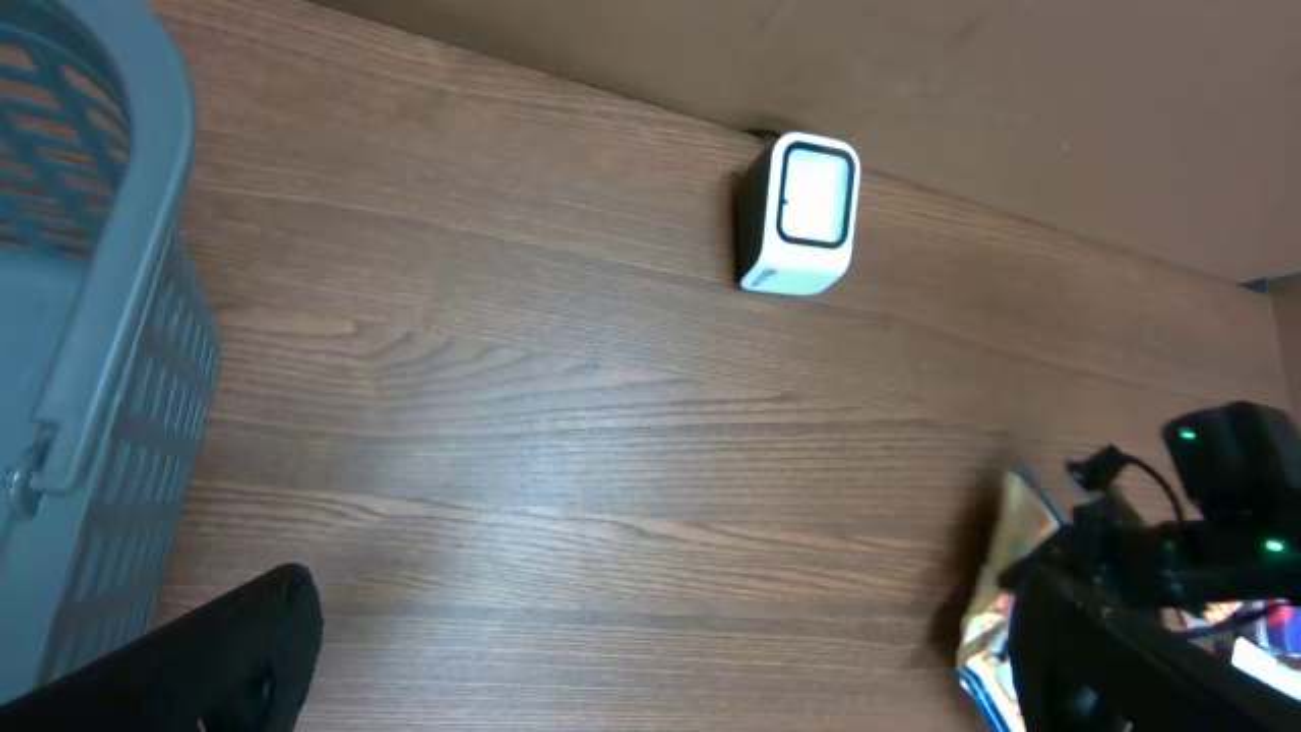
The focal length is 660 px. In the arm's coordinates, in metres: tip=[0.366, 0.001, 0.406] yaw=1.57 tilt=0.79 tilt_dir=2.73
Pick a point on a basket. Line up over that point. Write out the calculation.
Basket: at (106, 318)
Spot straight below the gripper: (432, 547)
Error right in the picture: about -0.119 m
Error up in the picture: about 0.070 m
Picture right, in the arm's axes = (cos(yaw), sin(yaw)) = (cos(1.57), sin(1.57)) = (0.001, 1.000)
Picture up, in the arm's axes = (-sin(yaw), cos(yaw)) = (-1.000, 0.001)
Move = error right * picture right + error up * picture up = -0.119 * (0.001, 1.000) + 0.070 * (-1.000, 0.001) = (-0.070, -0.119) m
New position = tip + move = (0.366, 0.001) + (-0.070, -0.119) = (0.296, -0.118) m
Length of the move = sqrt((-0.070)^2 + (-0.119)^2) = 0.138 m
Lined up already (within 0.02 m)? 0.138 >= 0.02, so no
